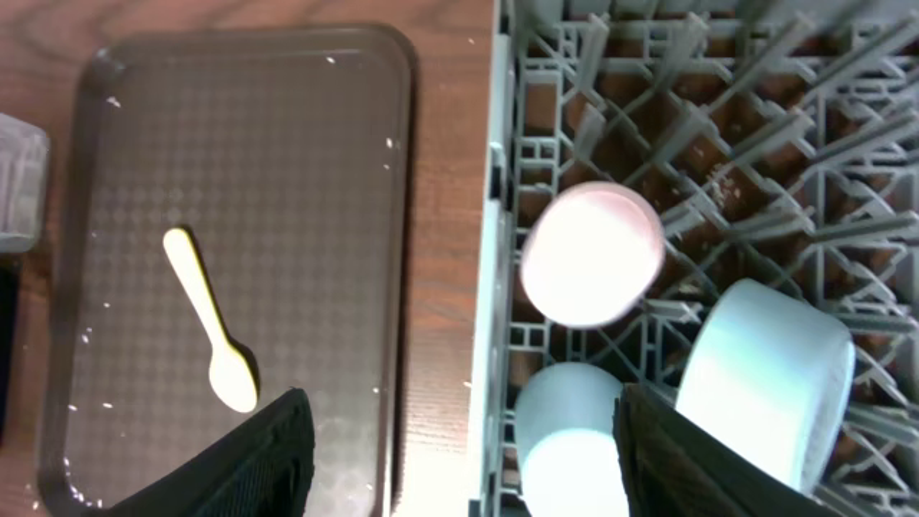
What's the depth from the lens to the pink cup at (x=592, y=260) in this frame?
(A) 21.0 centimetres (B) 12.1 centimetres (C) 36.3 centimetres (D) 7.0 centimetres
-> (A) 21.0 centimetres
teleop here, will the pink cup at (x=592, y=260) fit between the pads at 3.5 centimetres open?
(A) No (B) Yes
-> (A) No
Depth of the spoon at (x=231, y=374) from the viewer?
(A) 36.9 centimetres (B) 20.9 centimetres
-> (A) 36.9 centimetres
